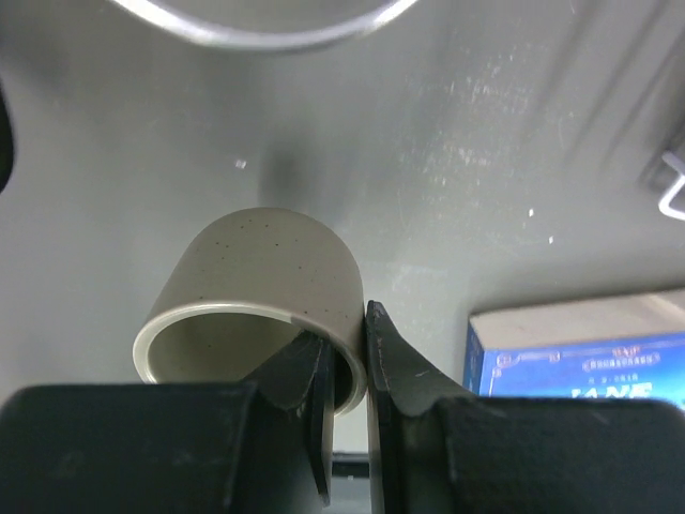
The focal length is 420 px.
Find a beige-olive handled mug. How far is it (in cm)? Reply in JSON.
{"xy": [264, 275], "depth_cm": 10.8}
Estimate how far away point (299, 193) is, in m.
0.18
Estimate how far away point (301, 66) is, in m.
0.15
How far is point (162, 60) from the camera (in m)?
0.14
